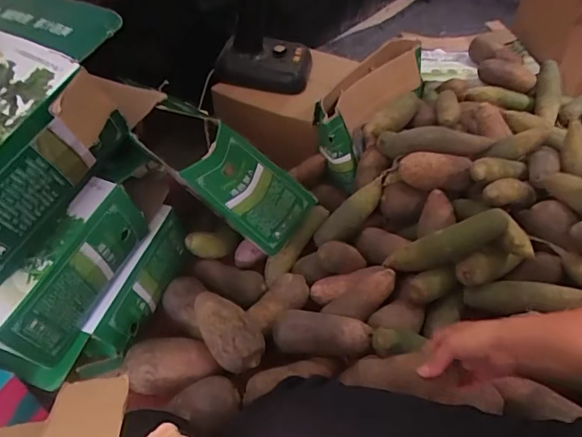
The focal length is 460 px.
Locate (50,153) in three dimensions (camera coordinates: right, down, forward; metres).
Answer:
(-0.300, -0.082, 0.580)

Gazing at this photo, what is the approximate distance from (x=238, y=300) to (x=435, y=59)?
0.95 metres

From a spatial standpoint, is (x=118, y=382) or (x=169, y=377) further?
(x=169, y=377)

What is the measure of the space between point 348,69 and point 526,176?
621 millimetres

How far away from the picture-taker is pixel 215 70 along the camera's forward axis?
1.21 meters

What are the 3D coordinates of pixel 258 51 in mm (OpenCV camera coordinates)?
(-85, -432, 1202)

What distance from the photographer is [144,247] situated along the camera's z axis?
2.631ft

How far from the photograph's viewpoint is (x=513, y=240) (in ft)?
2.52

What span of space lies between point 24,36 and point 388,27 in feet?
5.66

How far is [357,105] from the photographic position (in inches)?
47.52

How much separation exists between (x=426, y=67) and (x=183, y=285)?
0.94 meters

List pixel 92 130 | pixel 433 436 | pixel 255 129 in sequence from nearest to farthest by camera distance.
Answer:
pixel 433 436 < pixel 92 130 < pixel 255 129

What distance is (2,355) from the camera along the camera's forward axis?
2.268 feet

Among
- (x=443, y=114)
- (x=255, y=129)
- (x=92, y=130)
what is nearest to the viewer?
(x=92, y=130)

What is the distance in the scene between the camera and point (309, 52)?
1.26 metres

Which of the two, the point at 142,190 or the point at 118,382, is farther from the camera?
the point at 142,190

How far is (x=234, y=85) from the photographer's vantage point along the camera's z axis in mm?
1195

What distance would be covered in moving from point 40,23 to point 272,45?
0.72 meters

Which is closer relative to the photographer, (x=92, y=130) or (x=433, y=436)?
(x=433, y=436)

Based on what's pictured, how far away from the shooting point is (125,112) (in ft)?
2.48

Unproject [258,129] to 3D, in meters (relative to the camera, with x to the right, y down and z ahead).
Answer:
(-0.087, -0.241, 1.258)

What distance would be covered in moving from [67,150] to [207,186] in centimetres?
21.8

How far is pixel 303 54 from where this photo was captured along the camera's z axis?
1.24 meters
